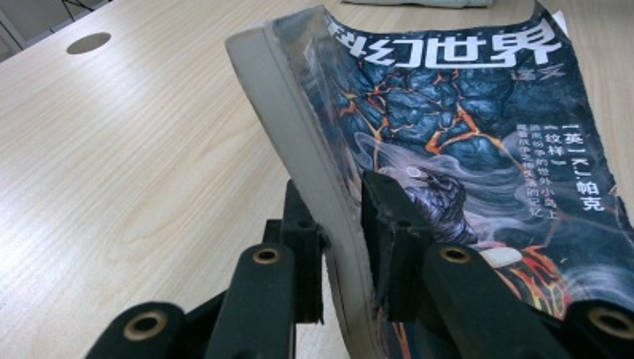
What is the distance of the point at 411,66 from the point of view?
251 mm

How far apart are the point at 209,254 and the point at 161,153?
96mm

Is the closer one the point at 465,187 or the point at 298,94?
the point at 298,94

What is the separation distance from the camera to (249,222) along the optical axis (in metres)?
0.185

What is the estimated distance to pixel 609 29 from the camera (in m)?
0.262

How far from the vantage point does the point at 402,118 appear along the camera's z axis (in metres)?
0.216

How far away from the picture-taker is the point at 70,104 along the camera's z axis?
11.69 inches

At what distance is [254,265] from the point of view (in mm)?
69

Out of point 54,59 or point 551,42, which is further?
point 54,59

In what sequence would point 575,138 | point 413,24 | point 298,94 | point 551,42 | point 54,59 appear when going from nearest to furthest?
point 298,94
point 575,138
point 551,42
point 413,24
point 54,59

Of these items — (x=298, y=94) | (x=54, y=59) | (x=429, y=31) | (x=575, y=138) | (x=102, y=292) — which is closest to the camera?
(x=298, y=94)

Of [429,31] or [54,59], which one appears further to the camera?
[54,59]

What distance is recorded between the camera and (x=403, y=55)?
26.2 centimetres

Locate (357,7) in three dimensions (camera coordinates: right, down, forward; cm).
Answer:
(4.1, -17.4, 34.7)

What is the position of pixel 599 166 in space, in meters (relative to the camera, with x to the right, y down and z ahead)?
(0.143, -0.006, 0.176)

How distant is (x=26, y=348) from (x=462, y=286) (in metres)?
0.191

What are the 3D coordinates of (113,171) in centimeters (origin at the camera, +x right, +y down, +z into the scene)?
(-13.6, -0.5, 22.8)

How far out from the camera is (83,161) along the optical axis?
239mm

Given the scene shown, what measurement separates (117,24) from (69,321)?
37.9 centimetres

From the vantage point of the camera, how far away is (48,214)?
0.686 ft

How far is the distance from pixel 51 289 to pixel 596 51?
37.1 centimetres

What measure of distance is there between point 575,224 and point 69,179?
294 mm
